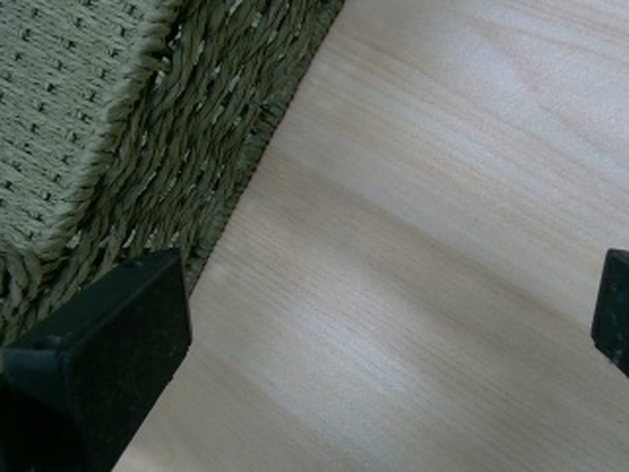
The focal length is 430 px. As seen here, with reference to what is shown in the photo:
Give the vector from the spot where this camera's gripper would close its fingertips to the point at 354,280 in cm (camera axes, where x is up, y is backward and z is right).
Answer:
(-0.9, -3.4, -0.5)

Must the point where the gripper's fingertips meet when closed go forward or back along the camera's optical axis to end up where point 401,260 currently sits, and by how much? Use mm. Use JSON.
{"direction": "forward", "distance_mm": 28}

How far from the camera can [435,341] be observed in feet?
0.441

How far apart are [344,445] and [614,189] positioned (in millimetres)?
118

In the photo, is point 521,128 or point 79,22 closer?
point 521,128

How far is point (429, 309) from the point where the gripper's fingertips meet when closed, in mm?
35

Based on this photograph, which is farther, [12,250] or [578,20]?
[578,20]

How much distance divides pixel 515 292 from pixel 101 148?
118 millimetres

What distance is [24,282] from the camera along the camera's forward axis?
0.322 feet

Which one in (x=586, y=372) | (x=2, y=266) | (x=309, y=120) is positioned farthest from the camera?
(x=309, y=120)

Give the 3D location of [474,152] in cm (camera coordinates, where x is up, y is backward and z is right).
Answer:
(2.6, -13.1, 5.1)

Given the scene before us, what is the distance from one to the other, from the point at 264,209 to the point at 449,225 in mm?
66

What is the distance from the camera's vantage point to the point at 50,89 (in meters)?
0.187

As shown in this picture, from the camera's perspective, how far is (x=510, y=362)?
0.413 ft

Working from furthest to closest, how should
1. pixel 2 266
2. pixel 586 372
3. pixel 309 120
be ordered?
1. pixel 309 120
2. pixel 586 372
3. pixel 2 266

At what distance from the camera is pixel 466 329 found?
5.15 inches

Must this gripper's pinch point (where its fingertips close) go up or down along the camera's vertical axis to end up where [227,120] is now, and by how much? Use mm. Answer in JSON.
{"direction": "up", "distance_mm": 41}

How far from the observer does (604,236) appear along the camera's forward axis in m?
0.117

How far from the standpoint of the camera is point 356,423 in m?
0.143

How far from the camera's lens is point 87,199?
0.101 meters

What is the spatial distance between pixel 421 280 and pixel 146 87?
0.094 meters

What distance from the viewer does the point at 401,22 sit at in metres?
0.141

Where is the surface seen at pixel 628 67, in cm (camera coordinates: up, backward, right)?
(4.9, -11.5, 9.1)

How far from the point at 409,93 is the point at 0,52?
7.00 inches

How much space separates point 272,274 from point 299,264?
0.011 metres

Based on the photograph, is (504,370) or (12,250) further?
(504,370)

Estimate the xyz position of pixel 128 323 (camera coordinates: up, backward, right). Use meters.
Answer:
(-0.014, -0.070, -0.029)
